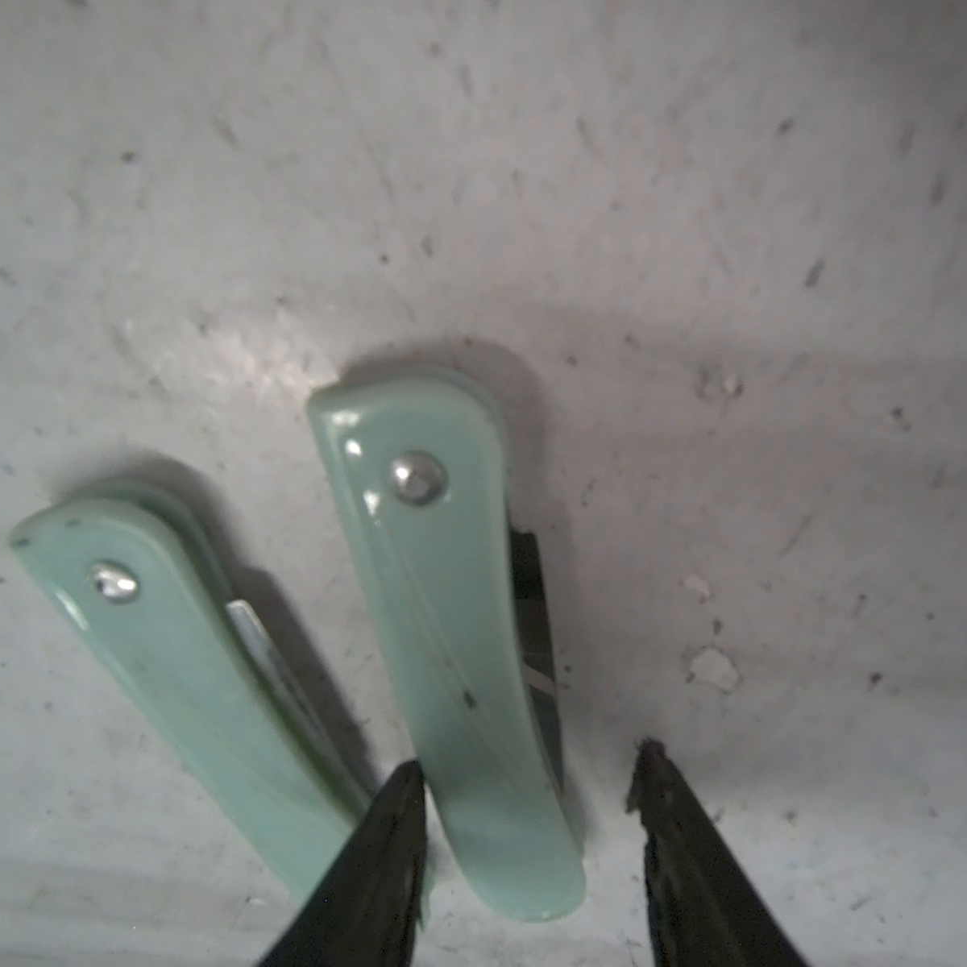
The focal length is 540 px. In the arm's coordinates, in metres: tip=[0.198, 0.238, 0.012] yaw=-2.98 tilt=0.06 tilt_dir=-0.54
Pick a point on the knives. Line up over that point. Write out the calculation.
Knives: at (441, 603)
Going straight down, the gripper lands at: (538, 792)
Gap right in the image ≈ -0.013 m
Gap up in the image ≈ 0.043 m
Image right, in the arm's axes = (cos(yaw), sin(yaw)) = (cos(-2.98), sin(-2.98)) = (-0.987, -0.161)
Image up, in the arm's axes = (-sin(yaw), cos(yaw)) = (0.161, -0.987)
Move = gap right × image right + gap up × image up = -0.013 × (-0.987, -0.161) + 0.043 × (0.161, -0.987) = (0.020, -0.040) m
Goal = tip + move = (0.198, 0.238) + (0.020, -0.040) = (0.218, 0.198) m
Length of the move = √(0.020² + (-0.040)²) = 0.045 m
Lined up before the move (within 0.02 m)? 0.045 ≥ 0.02, so no
